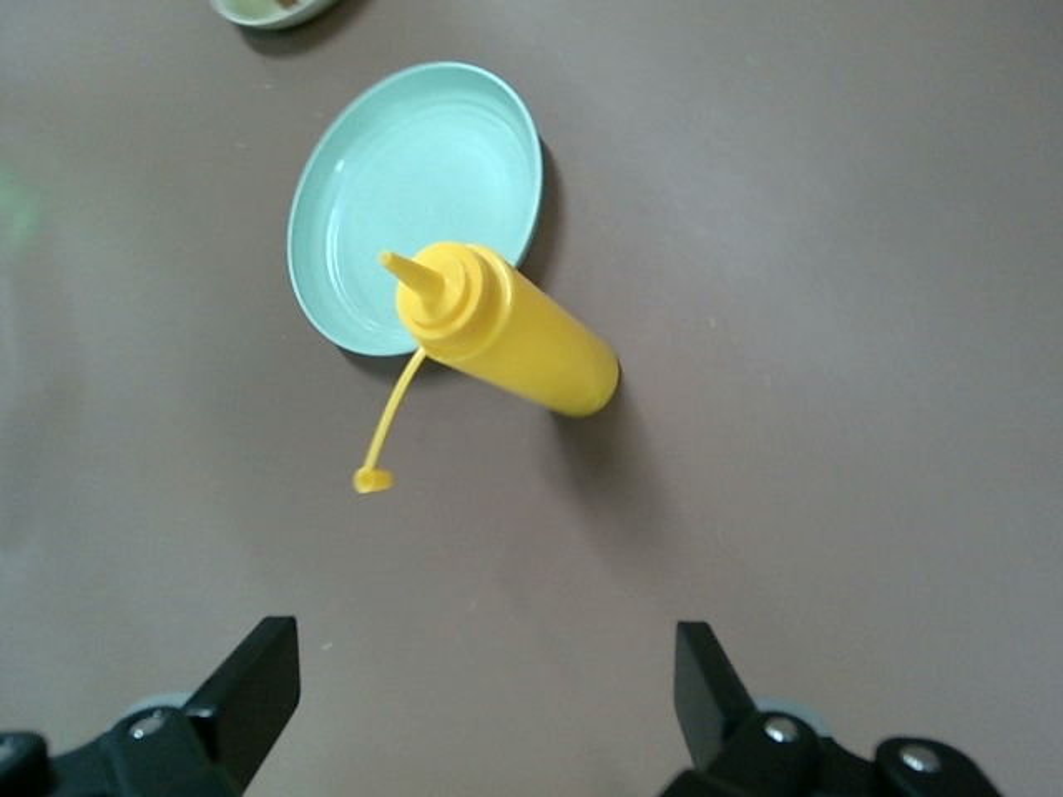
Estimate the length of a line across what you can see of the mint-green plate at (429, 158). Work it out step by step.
Physical size ≈ 19.6 cm
Opposite edges: (298, 294), (526, 109)
Size in pixels = √((526 − 298)² + (294 − 109)²) = 294 px
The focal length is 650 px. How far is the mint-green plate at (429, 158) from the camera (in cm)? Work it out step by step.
Depth = focal length × physical size ÷ size in pixels = 650 × 19.6 ÷ 294 = 43.3 cm
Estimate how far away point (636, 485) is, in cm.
34.1
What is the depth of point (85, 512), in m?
0.54
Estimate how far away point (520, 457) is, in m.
0.37
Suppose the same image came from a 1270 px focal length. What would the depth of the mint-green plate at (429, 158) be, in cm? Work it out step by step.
Depth = focal length × physical size ÷ size in pixels = 1270 × 19.6 ÷ 294 = 84.7 cm
